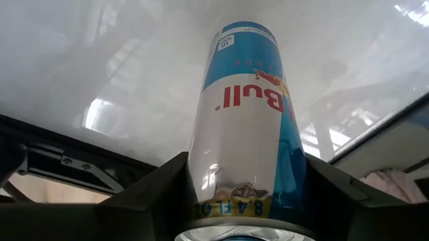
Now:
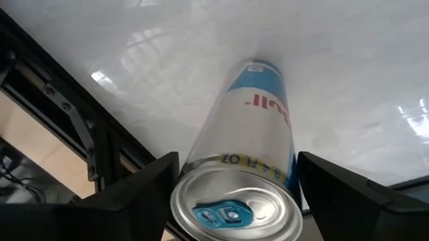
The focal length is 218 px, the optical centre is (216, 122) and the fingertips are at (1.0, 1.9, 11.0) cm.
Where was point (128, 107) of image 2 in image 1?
[134, 144]
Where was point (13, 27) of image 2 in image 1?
[14, 124]
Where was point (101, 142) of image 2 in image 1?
[126, 182]
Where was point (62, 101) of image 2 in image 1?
[81, 164]
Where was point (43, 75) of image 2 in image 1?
[56, 151]
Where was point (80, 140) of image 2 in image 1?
[108, 186]
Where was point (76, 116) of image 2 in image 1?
[98, 171]
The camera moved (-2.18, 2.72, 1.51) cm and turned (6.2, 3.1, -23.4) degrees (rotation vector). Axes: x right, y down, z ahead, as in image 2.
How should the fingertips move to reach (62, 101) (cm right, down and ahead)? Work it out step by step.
Match in image 1: (81, 164)
Lens distortion: small
With the camera's turn undone = (81, 164) rotated by (-6.2, -3.1, 23.4) degrees = (52, 127)
Shift in y = 127 - 101 = 26 px
Pixels from centre = 127 - 122 = 5 px
Depth = (focal length * move down - pixels from centre * move ahead) / shift = (218 * 2.72 - 5 * 1.51) / 26 = (592.96 - 7.55) / 26 = 585.41 / 26 = 22.5 cm
Right of the camera ~ -16.2 cm
Down from the camera ~ -2.3 cm
Offset = (right, down, depth) - fingertips = (-16.2, -2.3, 22.5) - (1.0, 1.9, 11.0) = (-17.2, -4.2, 11.5) cm
Between the fingers? no
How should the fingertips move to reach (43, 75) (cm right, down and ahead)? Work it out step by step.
Match in image 1: (56, 151)
Lens distortion: small
With the camera's turn undone = (56, 151) rotated by (-6.2, -3.1, 23.4) degrees = (34, 104)
Shift in y = 104 - 75 = 29 px
Pixels from centre = 104 - 122 = -18 px
Depth = (focal length * move down - pixels from centre * move ahead) / shift = (218 * 2.72 - (-18) * 1.51) / 29 = (592.96 - (-27.18)) / 29 = 620.14 / 29 = 21.4 cm
Right of the camera ~ -17.3 cm
Down from the camera ~ -4.7 cm
Offset = (right, down, depth) - fingertips = (-17.3, -4.7, 21.4) - (1.0, 1.9, 11.0) = (-18.3, -6.6, 10.4) cm
Between the fingers? no
